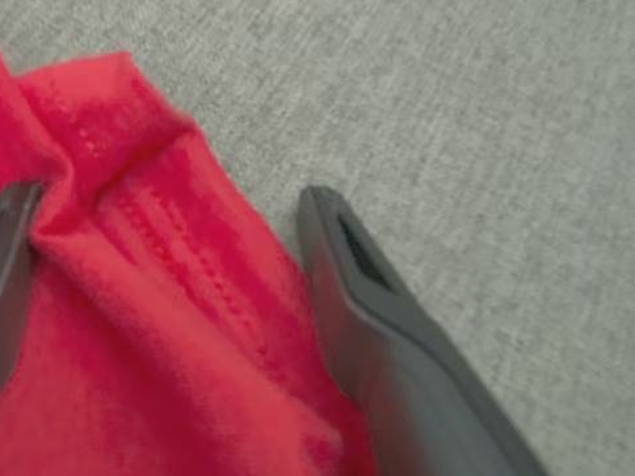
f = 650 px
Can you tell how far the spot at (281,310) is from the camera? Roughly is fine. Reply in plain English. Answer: The camera is 97 mm from the spot at (281,310).
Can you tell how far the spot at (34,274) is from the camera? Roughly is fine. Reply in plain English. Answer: The camera is 86 mm from the spot at (34,274).
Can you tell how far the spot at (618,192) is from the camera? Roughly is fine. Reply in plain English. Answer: The camera is 133 mm from the spot at (618,192).
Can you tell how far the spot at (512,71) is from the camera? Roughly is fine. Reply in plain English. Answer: The camera is 133 mm from the spot at (512,71).
